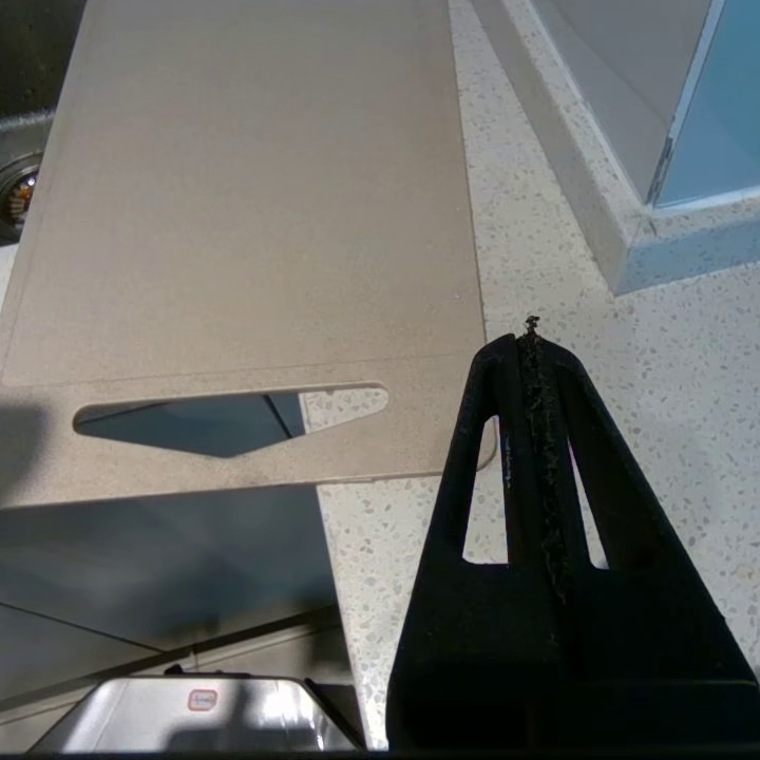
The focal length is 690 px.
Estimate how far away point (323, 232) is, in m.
0.389
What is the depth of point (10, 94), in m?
0.704
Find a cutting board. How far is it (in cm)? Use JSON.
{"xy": [248, 251], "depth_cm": 38.5}
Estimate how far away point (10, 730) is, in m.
1.064
